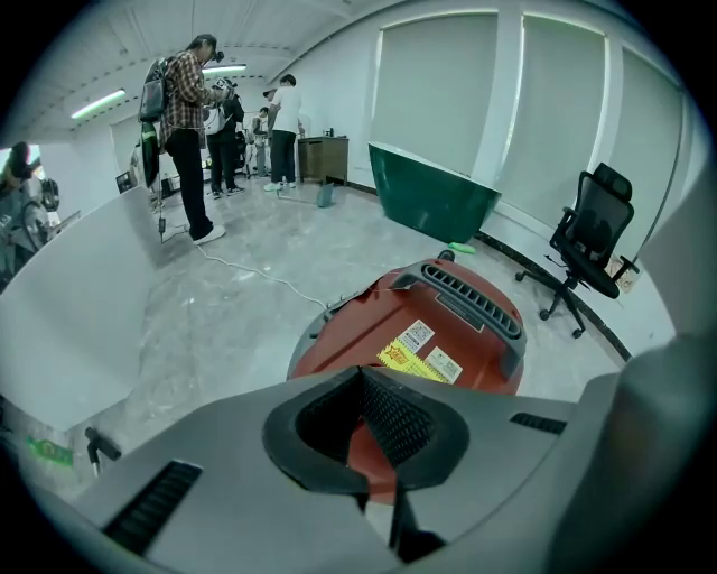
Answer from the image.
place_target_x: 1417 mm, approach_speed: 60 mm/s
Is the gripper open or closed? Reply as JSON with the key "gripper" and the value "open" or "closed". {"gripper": "open"}
I'm trying to figure out if point (x=436, y=246) or point (x=352, y=156) is closer to the camera. Which? point (x=436, y=246)
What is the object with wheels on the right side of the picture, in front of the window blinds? It is a black office chair.
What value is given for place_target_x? The value given for place_target_x is 1417 mm.
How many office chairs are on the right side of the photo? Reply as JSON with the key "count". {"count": 1}
The green tub located at (x=431, y=196) — depth, in m? 1.18
